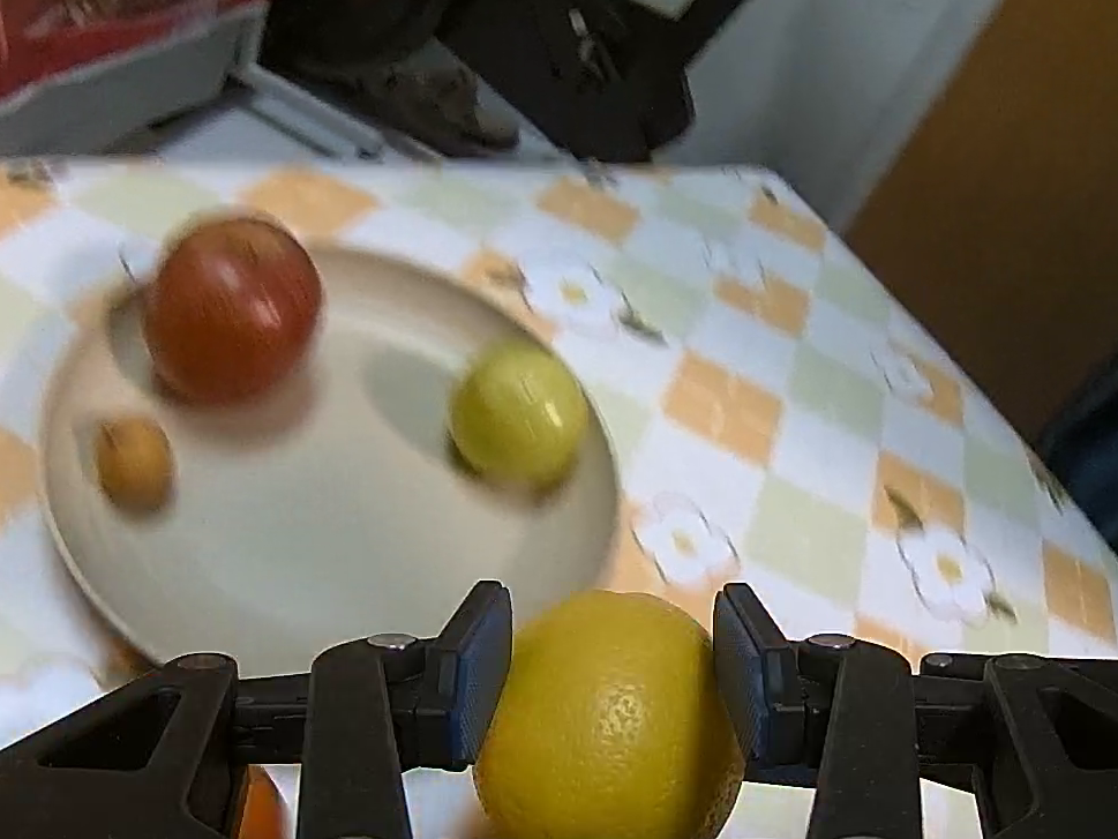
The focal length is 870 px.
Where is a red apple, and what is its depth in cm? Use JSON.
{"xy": [231, 309], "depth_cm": 25.0}
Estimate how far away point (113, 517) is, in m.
0.23
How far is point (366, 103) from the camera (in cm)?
132.8
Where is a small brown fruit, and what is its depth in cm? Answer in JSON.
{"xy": [133, 462], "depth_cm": 23.2}
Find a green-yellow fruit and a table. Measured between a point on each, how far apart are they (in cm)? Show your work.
Green-yellow fruit: pixel (519, 413), depth ≈ 29.1 cm
Table: pixel (857, 431), depth ≈ 42.5 cm
Gap across the image ≈ 15.6 cm
Depth gap = 42.5 - 29.1 = 13.4 cm
Straight-line distance = sqrt(gap across the image^2 + depth gap^2) = sqrt(15.6^2 + 13.4^2) = 20.6 cm
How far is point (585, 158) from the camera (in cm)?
125.5
